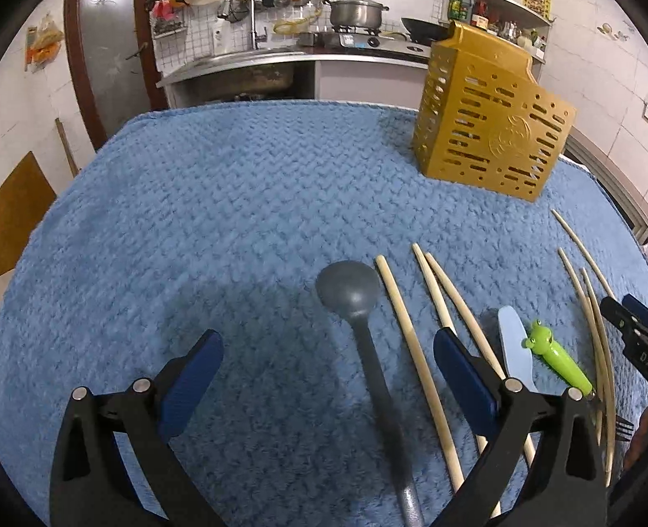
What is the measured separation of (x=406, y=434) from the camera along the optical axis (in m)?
0.101

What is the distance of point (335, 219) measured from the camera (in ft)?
0.610

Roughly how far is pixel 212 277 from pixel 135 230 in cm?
10.0

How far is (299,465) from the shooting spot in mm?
92

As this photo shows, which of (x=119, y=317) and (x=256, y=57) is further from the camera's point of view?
(x=256, y=57)

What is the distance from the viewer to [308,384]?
118 mm

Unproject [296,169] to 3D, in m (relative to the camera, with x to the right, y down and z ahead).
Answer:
(-0.025, -0.086, 0.225)

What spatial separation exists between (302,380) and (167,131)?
0.385 metres

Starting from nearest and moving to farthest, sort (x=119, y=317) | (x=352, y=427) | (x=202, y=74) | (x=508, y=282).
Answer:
1. (x=352, y=427)
2. (x=119, y=317)
3. (x=508, y=282)
4. (x=202, y=74)

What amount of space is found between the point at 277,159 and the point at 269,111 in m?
0.153

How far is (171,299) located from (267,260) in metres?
0.069

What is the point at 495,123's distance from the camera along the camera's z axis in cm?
16.7

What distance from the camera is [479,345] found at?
127 millimetres

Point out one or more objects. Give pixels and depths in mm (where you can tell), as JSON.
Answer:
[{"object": "blue textured towel", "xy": [228, 194], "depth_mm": 201}, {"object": "dark grey ladle", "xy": [361, 328], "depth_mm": 136}, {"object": "green frog-headed utensil", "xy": [557, 355]}]

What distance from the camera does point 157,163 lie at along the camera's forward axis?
0.792 ft

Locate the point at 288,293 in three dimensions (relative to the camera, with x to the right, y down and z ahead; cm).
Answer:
(-2.0, 1.8, 14.8)

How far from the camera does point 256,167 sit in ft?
0.744

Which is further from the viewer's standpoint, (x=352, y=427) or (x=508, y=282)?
(x=508, y=282)
